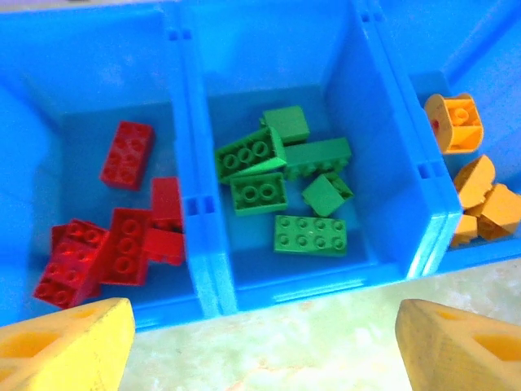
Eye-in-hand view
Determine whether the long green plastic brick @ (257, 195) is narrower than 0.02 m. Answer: no
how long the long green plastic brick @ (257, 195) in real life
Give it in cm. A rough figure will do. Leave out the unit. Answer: 5
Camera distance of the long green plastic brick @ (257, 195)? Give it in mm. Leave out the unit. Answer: 291
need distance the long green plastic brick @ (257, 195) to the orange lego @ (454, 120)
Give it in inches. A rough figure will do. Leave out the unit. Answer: 8
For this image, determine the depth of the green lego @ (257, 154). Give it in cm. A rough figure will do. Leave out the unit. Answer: 29
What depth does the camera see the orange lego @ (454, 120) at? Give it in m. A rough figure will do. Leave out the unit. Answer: 0.31
